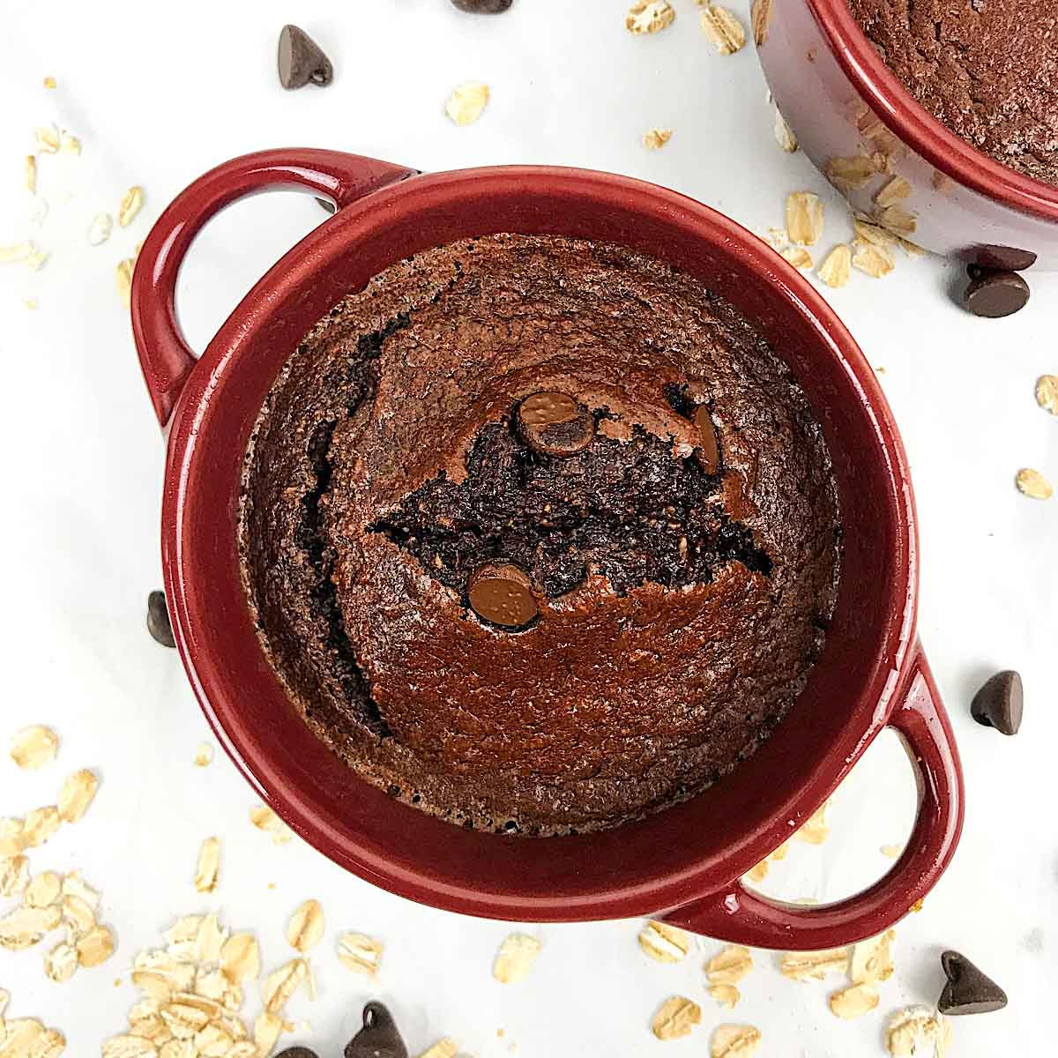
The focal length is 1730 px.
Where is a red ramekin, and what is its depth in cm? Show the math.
Position in the image: (646, 847)
Endpoints: (170, 206), (906, 905)
Size in the image = sqrt((906 - 170)^2 + (905 - 206)^2) = 1015 px
Physical size: about 13.5 cm
Depth = focal length * physical size / size in the image = 1730 * 13.5 / 1015 = 23.0 cm
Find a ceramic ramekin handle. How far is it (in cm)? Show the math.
Position in the image: (899, 879)
Endpoints: (763, 947), (957, 750)
Size in the image = sqrt((957 - 763)^2 + (947 - 750)^2) = 276 px
Physical size: about 3.7 cm
Depth = focal length * physical size / size in the image = 1730 * 3.7 / 276 = 23.2 cm
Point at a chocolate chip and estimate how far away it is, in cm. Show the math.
Position in the image: (555, 424)
Endpoints: (517, 412), (593, 437)
Size in the image = sqrt((593 - 517)^2 + (437 - 412)^2) = 80 px
Physical size: about 1.1 cm
Depth = focal length * physical size / size in the image = 1730 * 1.1 / 80 = 23.8 cm
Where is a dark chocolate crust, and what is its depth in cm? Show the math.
Position in the image: (583, 531)
Endpoints: (312, 332), (765, 734)
Size in the image = sqrt((765 - 312)^2 + (734 - 332)^2) = 606 px
Physical size: about 8.5 cm
Depth = focal length * physical size / size in the image = 1730 * 8.5 / 606 = 24.3 cm
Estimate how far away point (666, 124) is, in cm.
26.8
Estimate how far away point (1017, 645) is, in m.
0.272
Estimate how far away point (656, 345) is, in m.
0.243
